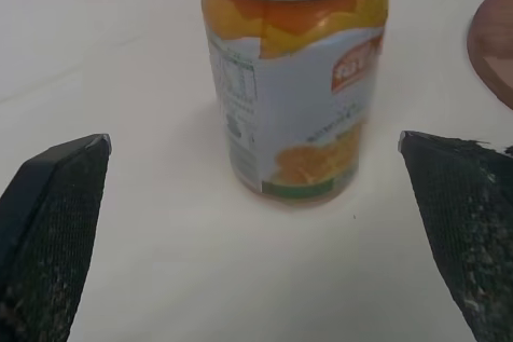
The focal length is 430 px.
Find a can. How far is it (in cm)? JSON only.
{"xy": [296, 58], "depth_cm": 12.8}
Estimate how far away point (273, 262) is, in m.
0.181
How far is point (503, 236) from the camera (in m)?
0.067
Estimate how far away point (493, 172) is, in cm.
7.1
